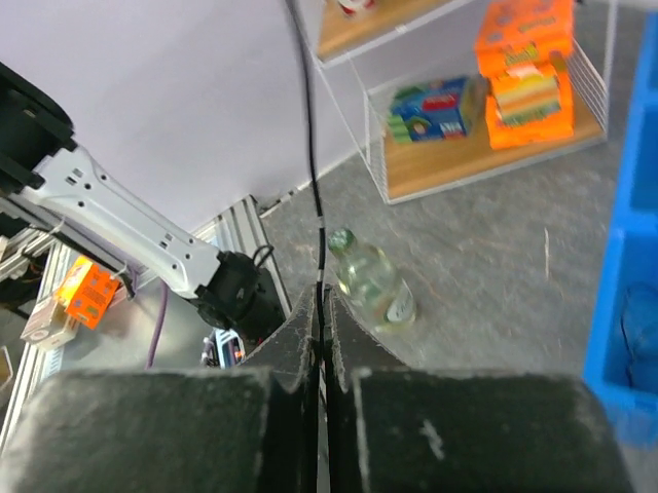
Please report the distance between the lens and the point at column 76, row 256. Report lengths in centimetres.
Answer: Maybe 97.2 cm.
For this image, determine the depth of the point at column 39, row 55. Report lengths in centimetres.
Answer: It's about 56.4 cm away.
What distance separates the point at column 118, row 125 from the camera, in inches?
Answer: Estimated at 25.4 in.
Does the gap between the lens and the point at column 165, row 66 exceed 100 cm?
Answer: no
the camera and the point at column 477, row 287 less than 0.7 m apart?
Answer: yes
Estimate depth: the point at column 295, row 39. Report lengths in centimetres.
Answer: Around 64.5 cm.
